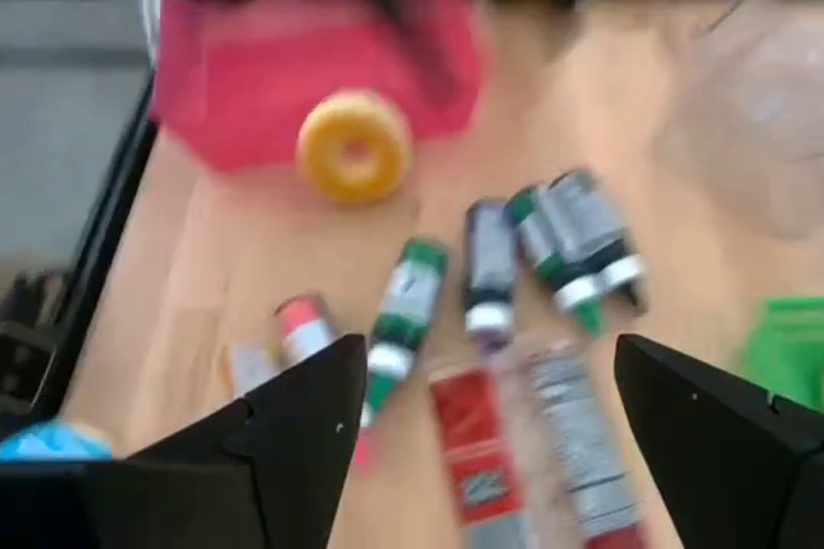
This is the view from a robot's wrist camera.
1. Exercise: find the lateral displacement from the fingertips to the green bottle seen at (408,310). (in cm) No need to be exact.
4cm left
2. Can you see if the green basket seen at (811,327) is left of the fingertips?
no
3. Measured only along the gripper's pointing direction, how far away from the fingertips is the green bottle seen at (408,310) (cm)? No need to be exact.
20cm
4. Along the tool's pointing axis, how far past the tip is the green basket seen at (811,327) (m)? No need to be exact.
0.19m
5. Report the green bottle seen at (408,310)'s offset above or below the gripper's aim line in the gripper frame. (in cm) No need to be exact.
8cm down
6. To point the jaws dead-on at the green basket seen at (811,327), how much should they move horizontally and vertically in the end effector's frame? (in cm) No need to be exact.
22cm right, 9cm down
